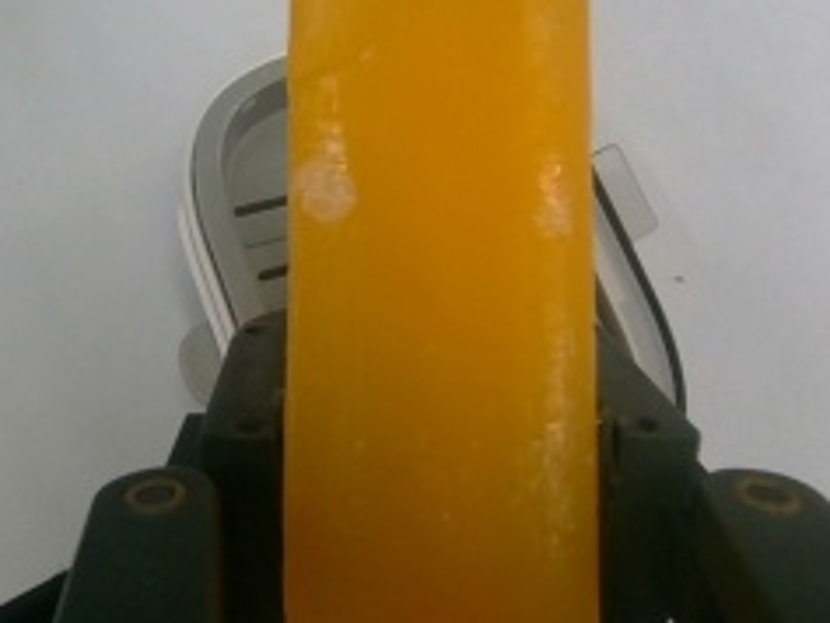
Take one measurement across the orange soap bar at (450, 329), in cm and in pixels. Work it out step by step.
Real span ~ 2.8 cm
Endpoints: (292, 329), (593, 329)
Span in the image = 593 - 292 = 301 px
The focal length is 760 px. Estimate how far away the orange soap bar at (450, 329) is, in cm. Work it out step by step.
Depth = focal length * real span / span in the image = 760 * 2.8 / 301 = 7.1 cm
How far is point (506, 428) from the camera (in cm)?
6.9
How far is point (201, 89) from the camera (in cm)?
22.7
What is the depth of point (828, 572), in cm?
6.1
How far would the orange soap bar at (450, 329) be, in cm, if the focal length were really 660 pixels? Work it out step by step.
Depth = focal length * real span / span in the image = 660 * 2.8 / 301 = 6.1 cm
